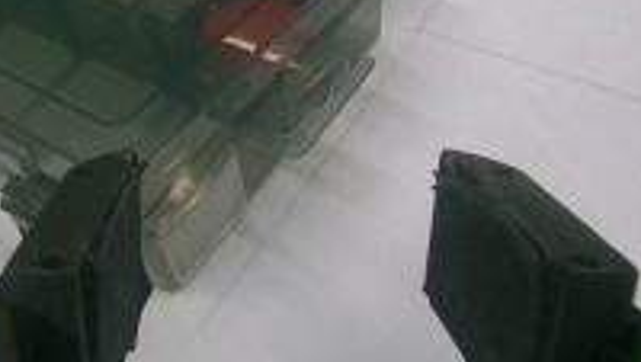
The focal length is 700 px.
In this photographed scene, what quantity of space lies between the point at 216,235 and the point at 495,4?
0.447ft

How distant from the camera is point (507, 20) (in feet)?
0.85

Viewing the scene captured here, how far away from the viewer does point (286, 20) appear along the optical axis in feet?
0.64

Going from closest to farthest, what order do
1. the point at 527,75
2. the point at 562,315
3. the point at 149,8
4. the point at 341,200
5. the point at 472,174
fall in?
the point at 562,315 → the point at 472,174 → the point at 341,200 → the point at 527,75 → the point at 149,8

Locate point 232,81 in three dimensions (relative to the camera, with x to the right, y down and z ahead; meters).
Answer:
(-0.024, -0.026, 0.185)

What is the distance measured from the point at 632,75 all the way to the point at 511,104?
0.04 m

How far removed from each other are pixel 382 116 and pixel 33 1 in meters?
0.14

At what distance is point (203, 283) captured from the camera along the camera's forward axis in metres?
0.20

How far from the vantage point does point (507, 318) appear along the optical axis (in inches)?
3.28

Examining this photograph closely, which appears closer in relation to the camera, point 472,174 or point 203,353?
point 472,174

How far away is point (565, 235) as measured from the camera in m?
0.08

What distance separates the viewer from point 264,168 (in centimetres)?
21.7

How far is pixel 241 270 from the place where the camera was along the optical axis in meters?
0.21

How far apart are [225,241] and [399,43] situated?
9.9 cm

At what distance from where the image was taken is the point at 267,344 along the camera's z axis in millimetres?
193

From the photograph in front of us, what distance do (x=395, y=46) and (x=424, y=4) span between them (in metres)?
0.02

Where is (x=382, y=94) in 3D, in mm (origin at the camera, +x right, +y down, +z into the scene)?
(20, -29, 243)

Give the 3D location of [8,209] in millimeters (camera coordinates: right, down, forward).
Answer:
(-89, 8, 190)

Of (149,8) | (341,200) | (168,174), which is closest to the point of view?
(168,174)

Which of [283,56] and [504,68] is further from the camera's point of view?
[504,68]

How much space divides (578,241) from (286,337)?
0.409 ft

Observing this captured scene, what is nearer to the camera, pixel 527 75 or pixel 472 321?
pixel 472 321

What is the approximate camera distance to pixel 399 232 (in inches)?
8.33
